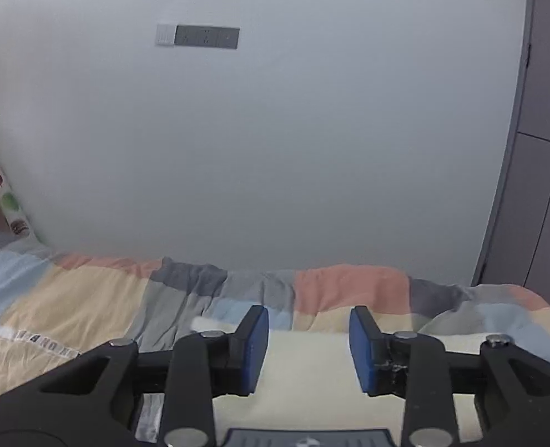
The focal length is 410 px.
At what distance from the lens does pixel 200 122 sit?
1727 millimetres

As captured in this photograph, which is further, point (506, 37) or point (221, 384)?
point (506, 37)

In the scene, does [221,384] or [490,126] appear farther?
[490,126]

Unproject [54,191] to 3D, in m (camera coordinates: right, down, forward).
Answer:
(-1.071, -0.151, 1.813)

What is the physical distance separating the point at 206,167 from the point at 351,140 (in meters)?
0.634

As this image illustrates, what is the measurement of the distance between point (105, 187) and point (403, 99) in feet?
4.579

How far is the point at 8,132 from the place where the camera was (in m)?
1.723

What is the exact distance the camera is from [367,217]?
184.6 centimetres

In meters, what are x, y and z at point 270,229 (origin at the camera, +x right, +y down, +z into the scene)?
(-0.020, 0.024, 1.860)

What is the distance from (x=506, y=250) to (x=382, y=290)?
1194 mm

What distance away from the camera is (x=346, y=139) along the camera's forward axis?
1748mm

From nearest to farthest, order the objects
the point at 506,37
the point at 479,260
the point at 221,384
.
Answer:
the point at 221,384
the point at 506,37
the point at 479,260

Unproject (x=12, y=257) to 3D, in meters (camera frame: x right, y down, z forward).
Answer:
(-0.611, 0.080, 0.825)

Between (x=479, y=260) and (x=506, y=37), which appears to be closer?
(x=506, y=37)

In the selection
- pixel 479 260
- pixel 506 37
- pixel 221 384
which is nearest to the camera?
pixel 221 384

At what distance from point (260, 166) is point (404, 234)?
73.3 centimetres

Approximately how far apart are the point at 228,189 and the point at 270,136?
289 millimetres

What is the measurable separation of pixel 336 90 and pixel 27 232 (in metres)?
1.617

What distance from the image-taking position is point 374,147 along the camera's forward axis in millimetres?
1756

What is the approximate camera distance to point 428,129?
5.668ft

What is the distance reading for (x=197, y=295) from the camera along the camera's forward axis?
0.794 metres

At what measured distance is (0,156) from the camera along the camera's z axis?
1.761 meters

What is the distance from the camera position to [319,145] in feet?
5.761
